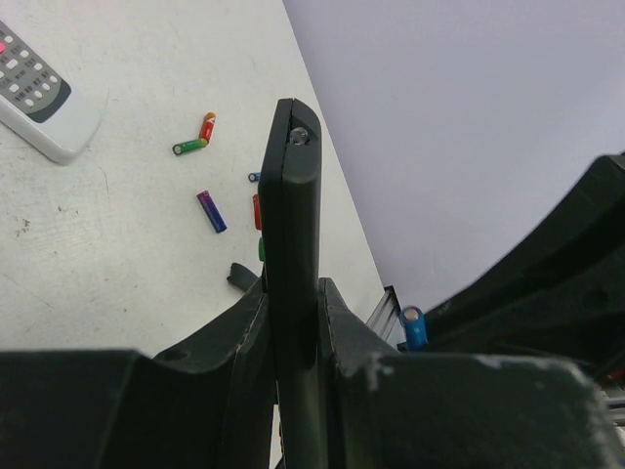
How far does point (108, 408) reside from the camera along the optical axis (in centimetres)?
3.2

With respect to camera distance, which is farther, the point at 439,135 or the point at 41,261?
the point at 439,135

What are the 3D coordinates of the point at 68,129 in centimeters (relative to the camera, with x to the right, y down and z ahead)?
(-16.0, -7.2, 25.1)

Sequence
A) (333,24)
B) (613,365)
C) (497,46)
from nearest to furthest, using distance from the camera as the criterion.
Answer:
(613,365) < (497,46) < (333,24)

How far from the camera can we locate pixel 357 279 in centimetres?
68.9

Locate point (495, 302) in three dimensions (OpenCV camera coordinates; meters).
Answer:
(0.085, 0.029, 0.176)

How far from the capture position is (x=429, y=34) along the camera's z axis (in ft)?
2.31

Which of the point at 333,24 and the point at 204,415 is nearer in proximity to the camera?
the point at 204,415

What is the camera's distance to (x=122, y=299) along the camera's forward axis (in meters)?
0.27

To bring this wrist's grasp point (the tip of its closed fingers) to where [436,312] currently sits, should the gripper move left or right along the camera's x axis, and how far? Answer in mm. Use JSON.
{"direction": "right", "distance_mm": 66}

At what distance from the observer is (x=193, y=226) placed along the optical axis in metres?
0.35

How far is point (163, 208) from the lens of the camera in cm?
32.7

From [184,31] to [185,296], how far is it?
0.995 ft

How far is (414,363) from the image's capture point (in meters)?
0.03

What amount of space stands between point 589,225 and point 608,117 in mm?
640

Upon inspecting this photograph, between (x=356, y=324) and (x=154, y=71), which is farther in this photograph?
(x=154, y=71)

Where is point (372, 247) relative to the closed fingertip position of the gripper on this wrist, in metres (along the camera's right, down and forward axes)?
(0.139, 0.002, 0.681)

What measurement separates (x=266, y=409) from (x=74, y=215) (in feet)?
0.72

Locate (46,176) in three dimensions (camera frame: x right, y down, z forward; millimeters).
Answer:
(-170, -40, 245)

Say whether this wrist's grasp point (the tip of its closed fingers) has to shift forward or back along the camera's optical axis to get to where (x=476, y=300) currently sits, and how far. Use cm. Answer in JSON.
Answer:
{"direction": "forward", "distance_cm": 2.9}

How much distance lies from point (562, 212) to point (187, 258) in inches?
10.93

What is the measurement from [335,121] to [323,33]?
0.18m

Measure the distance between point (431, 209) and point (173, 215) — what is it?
56.6 centimetres

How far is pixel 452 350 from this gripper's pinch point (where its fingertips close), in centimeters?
8.4

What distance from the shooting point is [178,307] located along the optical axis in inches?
12.26

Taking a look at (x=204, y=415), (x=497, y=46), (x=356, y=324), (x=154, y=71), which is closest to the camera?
(x=204, y=415)

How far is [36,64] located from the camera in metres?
0.24
